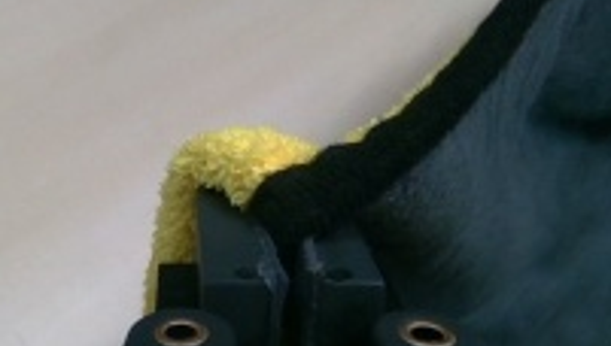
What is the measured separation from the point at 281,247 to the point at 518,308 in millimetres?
218

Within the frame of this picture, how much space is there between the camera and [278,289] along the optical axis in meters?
0.081

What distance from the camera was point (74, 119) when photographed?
1.107 feet

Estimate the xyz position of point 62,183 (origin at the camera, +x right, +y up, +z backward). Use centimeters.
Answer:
(-11.8, -0.5, -30.7)

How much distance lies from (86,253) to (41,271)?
0.070 ft

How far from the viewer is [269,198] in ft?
0.311

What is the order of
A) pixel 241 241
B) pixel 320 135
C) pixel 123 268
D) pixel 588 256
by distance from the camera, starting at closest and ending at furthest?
pixel 241 241, pixel 123 268, pixel 588 256, pixel 320 135

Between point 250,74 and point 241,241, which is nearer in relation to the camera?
point 241,241

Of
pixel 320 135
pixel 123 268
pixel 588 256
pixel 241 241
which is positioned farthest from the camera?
pixel 320 135

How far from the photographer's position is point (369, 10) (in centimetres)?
44.5

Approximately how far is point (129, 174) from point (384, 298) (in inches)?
10.15

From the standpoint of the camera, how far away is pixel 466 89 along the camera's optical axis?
0.359 ft

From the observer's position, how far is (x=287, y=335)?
0.085m

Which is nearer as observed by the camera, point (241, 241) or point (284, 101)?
point (241, 241)

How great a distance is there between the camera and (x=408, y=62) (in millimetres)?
414

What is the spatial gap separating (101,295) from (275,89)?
0.531 feet

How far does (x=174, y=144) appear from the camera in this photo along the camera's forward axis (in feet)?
1.104

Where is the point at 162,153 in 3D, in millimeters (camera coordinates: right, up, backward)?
(-73, 10, -331)

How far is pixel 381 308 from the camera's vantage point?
0.079m

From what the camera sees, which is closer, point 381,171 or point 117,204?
point 381,171

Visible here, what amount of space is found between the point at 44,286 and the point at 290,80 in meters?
0.186

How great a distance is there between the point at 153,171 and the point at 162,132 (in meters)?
0.029

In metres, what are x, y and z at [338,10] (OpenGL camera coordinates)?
(0.020, 0.106, -0.441)
